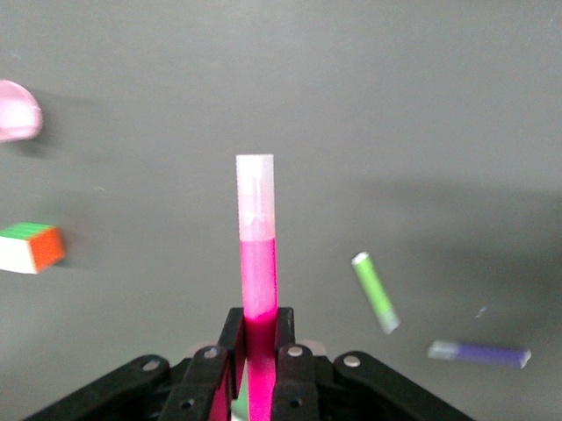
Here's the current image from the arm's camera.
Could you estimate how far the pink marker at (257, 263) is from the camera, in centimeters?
13.8
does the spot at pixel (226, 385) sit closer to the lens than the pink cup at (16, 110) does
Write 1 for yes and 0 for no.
1
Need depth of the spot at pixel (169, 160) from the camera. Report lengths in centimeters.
49.1
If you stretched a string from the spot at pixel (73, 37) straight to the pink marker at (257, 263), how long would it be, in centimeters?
48.9
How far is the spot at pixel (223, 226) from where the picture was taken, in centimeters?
51.3
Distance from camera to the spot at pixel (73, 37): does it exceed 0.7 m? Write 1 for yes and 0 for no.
0
